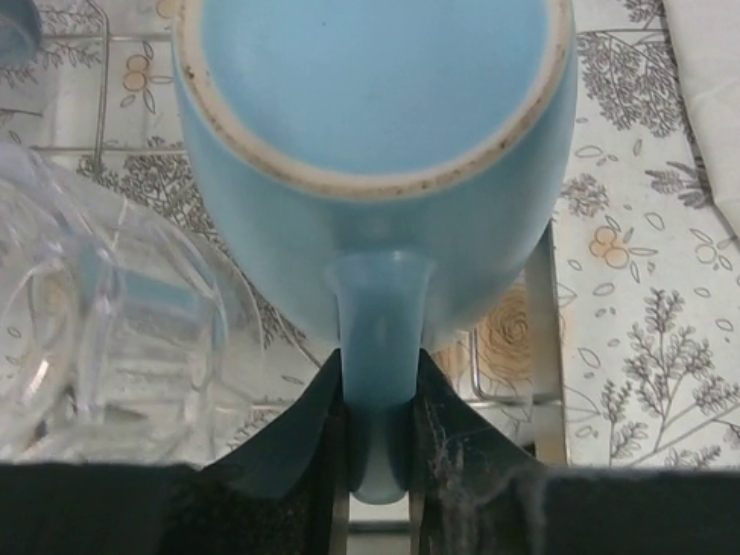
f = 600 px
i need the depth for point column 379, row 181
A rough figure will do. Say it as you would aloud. eight centimetres
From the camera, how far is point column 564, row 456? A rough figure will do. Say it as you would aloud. twenty-two centimetres
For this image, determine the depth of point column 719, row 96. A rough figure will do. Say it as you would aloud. twenty-three centimetres
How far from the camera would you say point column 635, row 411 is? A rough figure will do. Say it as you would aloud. twenty-three centimetres
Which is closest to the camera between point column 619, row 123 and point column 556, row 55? point column 556, row 55
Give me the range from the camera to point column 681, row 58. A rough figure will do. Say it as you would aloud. twenty-four centimetres
